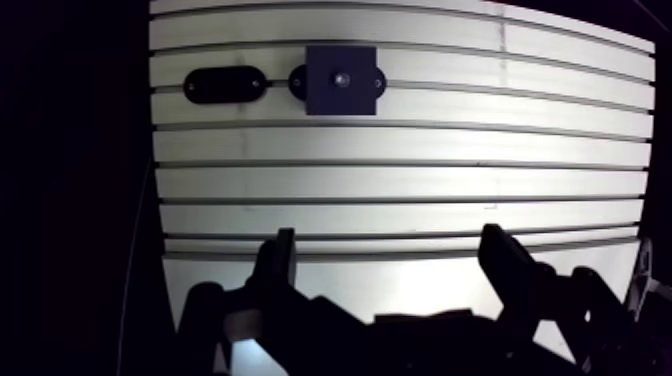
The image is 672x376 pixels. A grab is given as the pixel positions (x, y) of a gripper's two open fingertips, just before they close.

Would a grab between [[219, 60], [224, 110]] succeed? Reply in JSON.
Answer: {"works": true}

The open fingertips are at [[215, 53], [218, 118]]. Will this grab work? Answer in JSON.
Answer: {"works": true}

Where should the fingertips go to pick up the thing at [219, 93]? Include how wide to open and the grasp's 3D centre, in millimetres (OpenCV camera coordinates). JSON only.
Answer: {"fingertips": [[219, 50], [226, 120]], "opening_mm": 90, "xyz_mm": [-122, -132, 453]}

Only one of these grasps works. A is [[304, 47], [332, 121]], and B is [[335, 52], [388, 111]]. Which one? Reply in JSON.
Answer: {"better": "A", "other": "finger_hits_object"}

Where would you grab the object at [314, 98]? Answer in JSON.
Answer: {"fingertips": [[299, 81], [380, 82]]}

